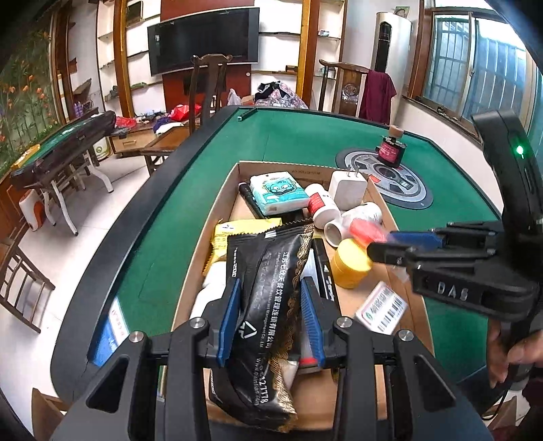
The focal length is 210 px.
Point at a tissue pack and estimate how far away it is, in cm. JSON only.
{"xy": [280, 195], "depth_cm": 23.8}
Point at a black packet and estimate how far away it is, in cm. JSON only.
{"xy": [267, 298], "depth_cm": 10.4}
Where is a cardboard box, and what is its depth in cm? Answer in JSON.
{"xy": [244, 167], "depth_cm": 29.6}
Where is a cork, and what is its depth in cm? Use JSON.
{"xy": [396, 131], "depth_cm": 34.8}
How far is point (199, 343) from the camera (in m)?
0.067
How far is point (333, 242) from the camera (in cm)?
22.8
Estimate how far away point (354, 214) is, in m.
0.223
